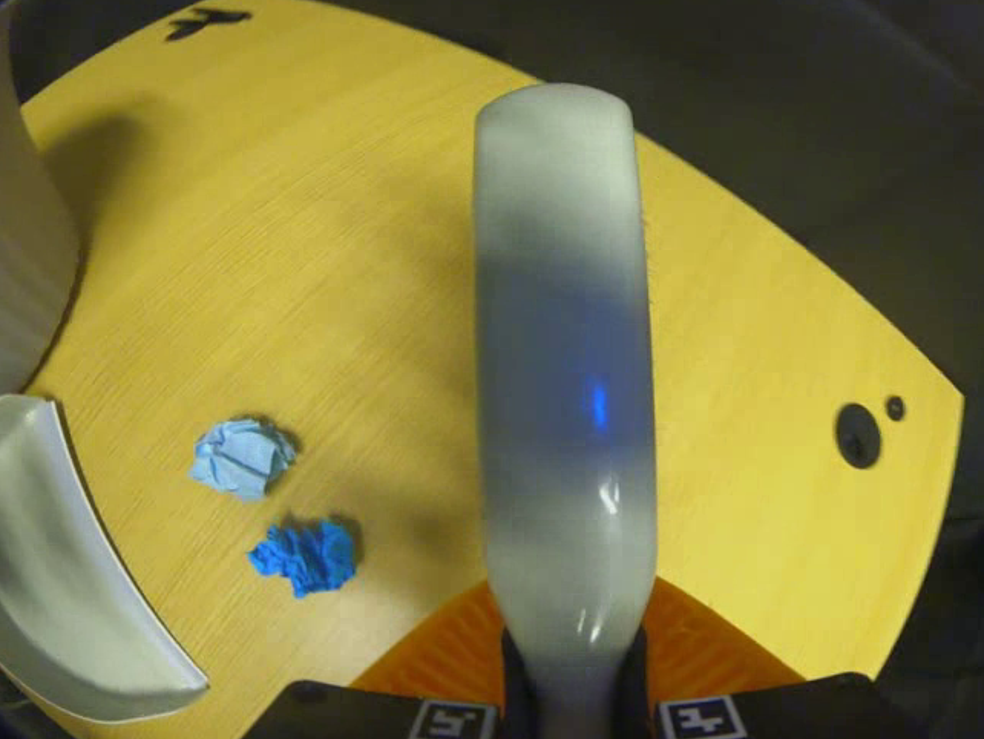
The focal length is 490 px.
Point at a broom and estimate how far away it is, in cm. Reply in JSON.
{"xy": [561, 376], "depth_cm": 8.1}
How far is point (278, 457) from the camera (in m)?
0.20
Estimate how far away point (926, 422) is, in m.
0.35
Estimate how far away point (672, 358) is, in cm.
29.5
